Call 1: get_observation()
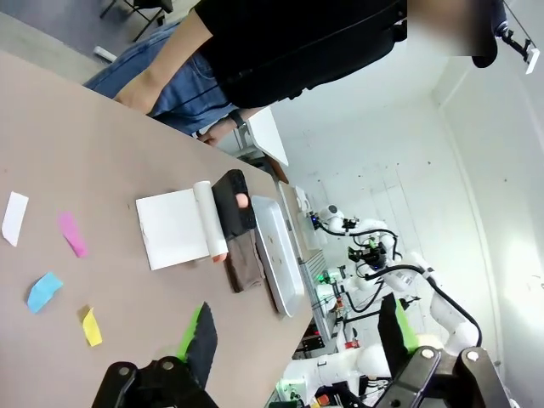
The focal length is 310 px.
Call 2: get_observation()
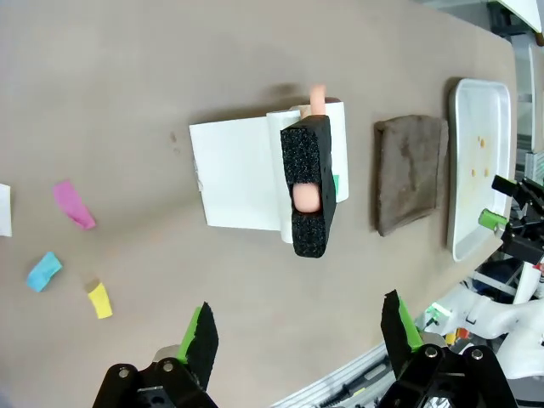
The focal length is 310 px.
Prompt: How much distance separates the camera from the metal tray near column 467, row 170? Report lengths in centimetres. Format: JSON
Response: {"estimate_cm": 53}

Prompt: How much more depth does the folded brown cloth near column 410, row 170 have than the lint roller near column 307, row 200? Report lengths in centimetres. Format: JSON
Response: {"estimate_cm": 25}

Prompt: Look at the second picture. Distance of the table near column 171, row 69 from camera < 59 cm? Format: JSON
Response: {"estimate": true}

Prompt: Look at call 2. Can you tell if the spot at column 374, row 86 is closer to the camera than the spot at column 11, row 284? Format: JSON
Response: {"estimate": false}

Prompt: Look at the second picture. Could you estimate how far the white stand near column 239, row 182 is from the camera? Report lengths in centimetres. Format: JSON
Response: {"estimate_cm": 27}

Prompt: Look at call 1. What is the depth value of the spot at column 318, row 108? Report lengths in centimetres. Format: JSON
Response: {"estimate_cm": 372}

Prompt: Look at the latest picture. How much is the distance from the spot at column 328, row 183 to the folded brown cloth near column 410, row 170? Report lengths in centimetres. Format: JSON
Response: {"estimate_cm": 29}

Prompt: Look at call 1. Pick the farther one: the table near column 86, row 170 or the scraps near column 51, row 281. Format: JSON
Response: {"estimate": "table"}

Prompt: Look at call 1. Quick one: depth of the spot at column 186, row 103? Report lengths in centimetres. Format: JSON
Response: {"estimate_cm": 71}

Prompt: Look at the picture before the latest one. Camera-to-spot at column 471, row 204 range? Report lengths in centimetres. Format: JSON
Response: {"estimate_cm": 320}

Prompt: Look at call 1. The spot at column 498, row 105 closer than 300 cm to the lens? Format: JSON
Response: {"estimate": true}

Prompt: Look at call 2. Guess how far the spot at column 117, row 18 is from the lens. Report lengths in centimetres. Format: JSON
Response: {"estimate_cm": 22}

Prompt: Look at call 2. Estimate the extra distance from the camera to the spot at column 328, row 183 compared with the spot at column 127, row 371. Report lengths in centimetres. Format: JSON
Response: {"estimate_cm": 11}

